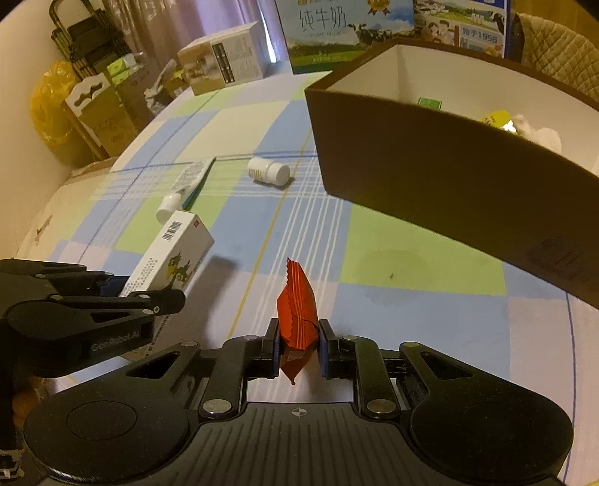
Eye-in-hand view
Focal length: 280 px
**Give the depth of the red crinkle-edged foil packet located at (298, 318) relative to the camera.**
That's 120 millimetres.

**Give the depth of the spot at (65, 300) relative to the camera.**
That's 113 millimetres.

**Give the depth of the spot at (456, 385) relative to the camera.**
That's 60 millimetres.

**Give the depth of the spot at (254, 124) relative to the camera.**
That's 421 millimetres.

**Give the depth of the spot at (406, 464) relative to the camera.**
That's 39 millimetres.

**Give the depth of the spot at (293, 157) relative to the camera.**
That's 344 millimetres.

